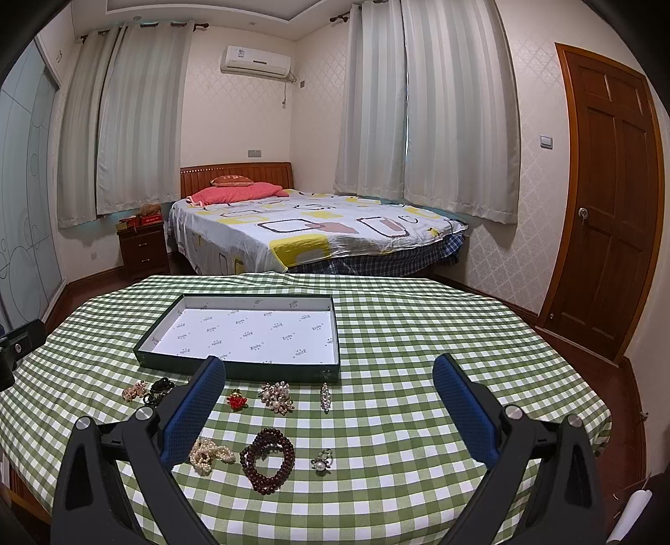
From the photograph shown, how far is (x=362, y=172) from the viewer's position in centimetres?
204.1

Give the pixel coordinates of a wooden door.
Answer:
[607,201]

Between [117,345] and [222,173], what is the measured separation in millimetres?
2542

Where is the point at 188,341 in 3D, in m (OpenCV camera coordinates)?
(-0.250, 0.097, 0.410)

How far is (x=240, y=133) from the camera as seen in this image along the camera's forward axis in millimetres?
2422

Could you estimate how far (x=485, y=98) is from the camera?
1.086 m

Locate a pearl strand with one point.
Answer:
(208, 454)

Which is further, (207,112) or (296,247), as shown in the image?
(207,112)

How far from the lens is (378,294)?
0.588 m

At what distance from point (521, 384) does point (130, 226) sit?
255.1 cm

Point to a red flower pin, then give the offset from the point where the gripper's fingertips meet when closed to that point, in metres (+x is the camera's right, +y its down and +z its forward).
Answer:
[237, 399], offset (-0.116, 0.107, 0.164)

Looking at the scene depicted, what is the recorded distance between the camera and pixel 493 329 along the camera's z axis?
46.4 centimetres

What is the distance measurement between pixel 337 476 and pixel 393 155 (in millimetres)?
2044

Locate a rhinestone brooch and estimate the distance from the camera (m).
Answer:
(277, 396), 0.302 m

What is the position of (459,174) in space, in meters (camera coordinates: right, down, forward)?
(0.877, -0.746, 1.418)

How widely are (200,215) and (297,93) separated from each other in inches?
89.86

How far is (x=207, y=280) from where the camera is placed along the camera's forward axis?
0.654 meters

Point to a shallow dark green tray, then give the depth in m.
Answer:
[235, 369], 0.328 m

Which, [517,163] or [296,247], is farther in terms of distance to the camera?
[517,163]

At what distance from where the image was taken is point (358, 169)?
2155mm

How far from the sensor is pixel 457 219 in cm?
161.6

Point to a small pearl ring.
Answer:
(321, 460)

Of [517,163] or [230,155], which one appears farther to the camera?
[230,155]
